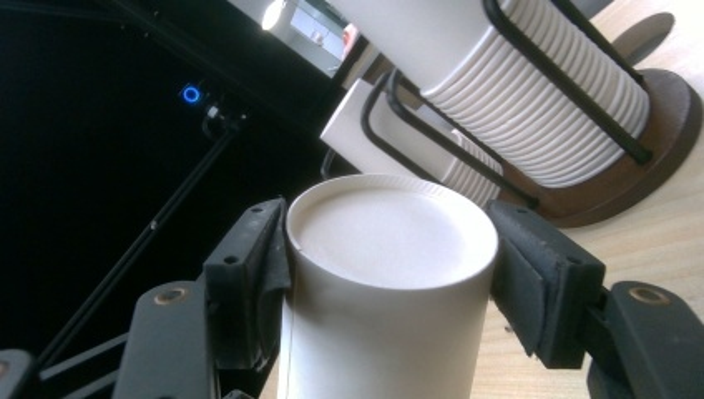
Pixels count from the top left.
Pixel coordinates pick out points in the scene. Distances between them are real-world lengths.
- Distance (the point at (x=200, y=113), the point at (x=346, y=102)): 55.3 inches
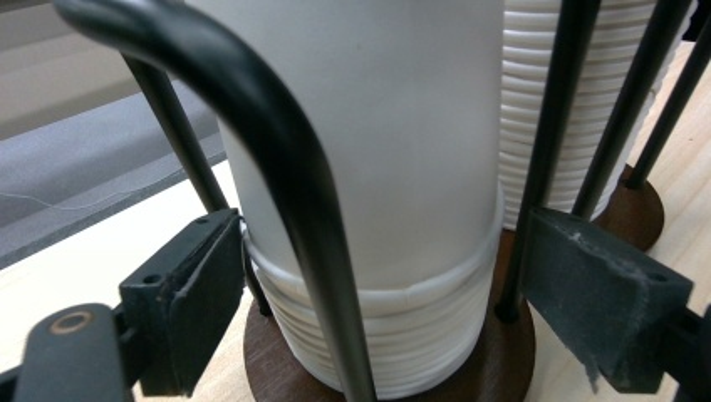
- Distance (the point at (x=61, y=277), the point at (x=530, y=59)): 9.1 inches
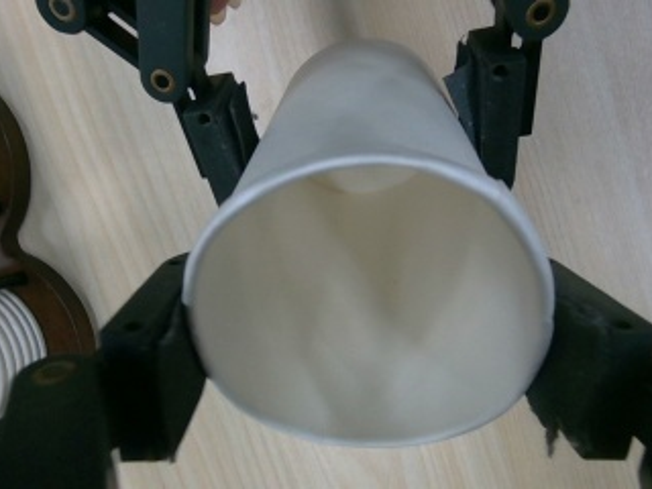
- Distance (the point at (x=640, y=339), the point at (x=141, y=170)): 8.2 inches
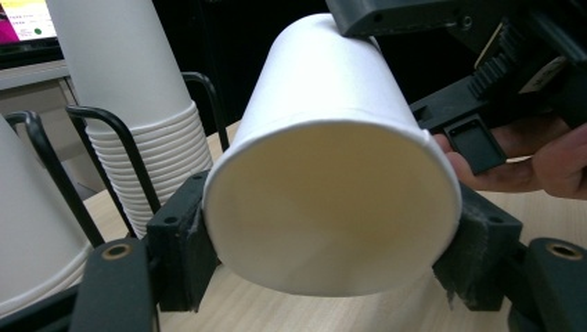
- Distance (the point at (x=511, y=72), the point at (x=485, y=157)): 1.5 inches
